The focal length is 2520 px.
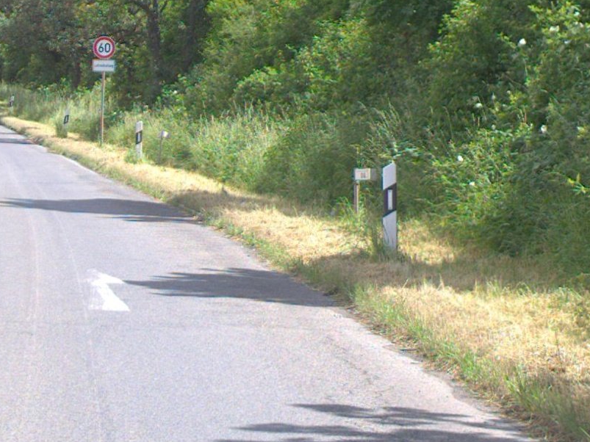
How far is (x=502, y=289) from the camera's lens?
1903 cm

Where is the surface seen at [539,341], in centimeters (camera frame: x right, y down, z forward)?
(141, 69, 1472)

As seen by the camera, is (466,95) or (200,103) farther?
(200,103)

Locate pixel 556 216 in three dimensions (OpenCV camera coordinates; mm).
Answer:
(2459, -42, 23966)

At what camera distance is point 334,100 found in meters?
47.0

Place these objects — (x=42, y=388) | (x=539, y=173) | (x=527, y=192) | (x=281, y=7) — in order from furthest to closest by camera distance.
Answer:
(x=281, y=7), (x=527, y=192), (x=539, y=173), (x=42, y=388)

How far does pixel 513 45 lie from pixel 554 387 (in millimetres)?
18913

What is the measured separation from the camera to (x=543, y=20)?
31.1 m

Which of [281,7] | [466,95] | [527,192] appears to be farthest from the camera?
[281,7]

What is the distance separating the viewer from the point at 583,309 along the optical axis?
17.2 m

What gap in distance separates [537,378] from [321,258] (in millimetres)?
10525

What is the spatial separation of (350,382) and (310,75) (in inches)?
1486

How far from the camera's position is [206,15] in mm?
78995

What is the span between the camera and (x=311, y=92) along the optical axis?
167ft

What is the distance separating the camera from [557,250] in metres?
23.3

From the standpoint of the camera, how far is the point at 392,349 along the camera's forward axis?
15.9m

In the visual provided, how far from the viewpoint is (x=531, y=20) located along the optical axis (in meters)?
31.2

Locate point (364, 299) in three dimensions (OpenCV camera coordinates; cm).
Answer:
(55, 61, 1990)

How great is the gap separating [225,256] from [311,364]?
35.5 feet

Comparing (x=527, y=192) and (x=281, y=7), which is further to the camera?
(x=281, y=7)

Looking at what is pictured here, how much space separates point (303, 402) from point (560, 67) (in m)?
15.1

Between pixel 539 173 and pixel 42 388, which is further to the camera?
pixel 539 173

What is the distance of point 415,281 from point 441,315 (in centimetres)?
318
